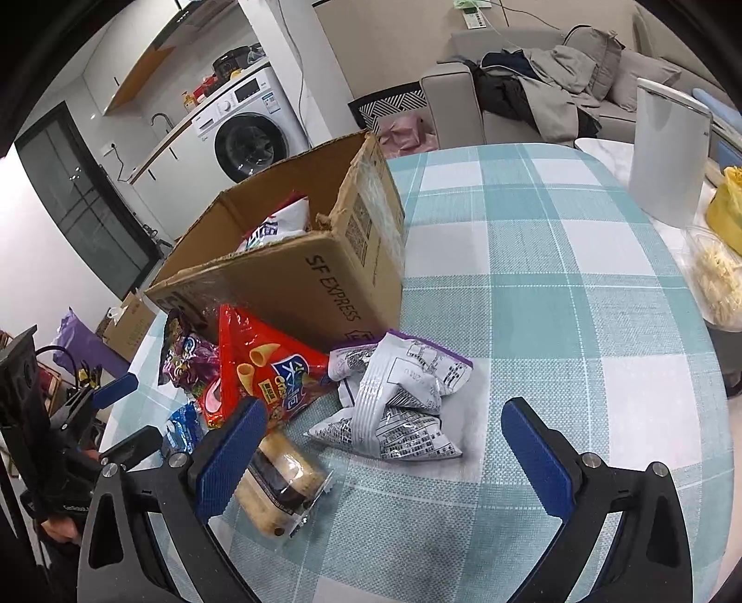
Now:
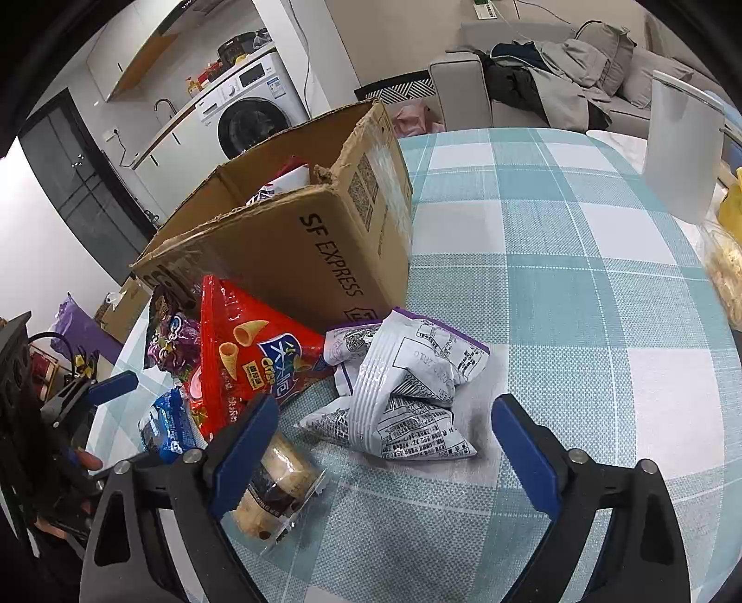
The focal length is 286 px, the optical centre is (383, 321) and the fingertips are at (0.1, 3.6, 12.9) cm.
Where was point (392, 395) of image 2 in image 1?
[387, 405]
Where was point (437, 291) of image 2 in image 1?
[427, 312]
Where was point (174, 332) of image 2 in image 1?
[188, 352]
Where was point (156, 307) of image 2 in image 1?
[170, 328]
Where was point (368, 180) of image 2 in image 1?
[363, 218]
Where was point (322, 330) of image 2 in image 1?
[326, 350]
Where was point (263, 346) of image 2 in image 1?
[275, 366]
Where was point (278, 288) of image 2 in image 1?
[286, 314]
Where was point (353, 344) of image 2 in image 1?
[353, 363]
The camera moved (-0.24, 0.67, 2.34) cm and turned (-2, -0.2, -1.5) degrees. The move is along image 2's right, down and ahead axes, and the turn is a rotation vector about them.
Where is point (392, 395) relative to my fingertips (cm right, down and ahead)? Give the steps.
Match in image 1: (387, 405)
Lens distortion: small
Without the rotation = (387, 405) rotated by (2, 0.2, 1.5) degrees = (386, 394)
Disparity in x = 386 - 392 = -6 px, too small to triangulate
Depth ≈ 12.4 cm
Right of the camera = (x - centre x) × depth / focal length = (392 - 383) × 12.4 / 286 = 0.4 cm
Down from the camera = (y - centre y) × depth / focal length = (395 - 321) × 12.4 / 286 = 3.2 cm
From the fingertips = (right, down, depth) - fingertips = (0.4, 3.2, 12.4) - (0.1, 3.6, 12.9) = (0.3, -0.4, -0.5) cm
If I closed now, would that point be between the fingertips? yes
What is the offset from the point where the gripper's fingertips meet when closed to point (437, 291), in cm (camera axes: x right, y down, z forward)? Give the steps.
Match in image 1: (427, 312)
Lens distortion: small
Without the rotation = (427, 312) rotated by (2, 0.2, 1.5) degrees = (428, 303)
Disparity in y = 303 - 291 = 12 px
Pixels from centre = 303 - 321 = -18 px
Depth = (focal length × move down - pixels from centre × move ahead) / disparity = (286 × 0.67 - (-18) × 2.34) / 12 = (191.62 - (-42.12)) / 12 = 233.74 / 12 = 19.5 cm
Right of the camera = (x - centre x) × depth / focal length = (437 - 383) × 19.5 / 286 = 3.7 cm
Down from the camera = (y - centre y) × depth / focal length = (291 - 321) × 19.5 / 286 = -2.0 cm
From the fingertips = (right, down, depth) - fingertips = (3.7, -2.0, 19.5) - (0.1, 3.6, 12.9) = (3.6, -5.6, 6.6) cm
If I closed now, would that point be between the fingertips? no
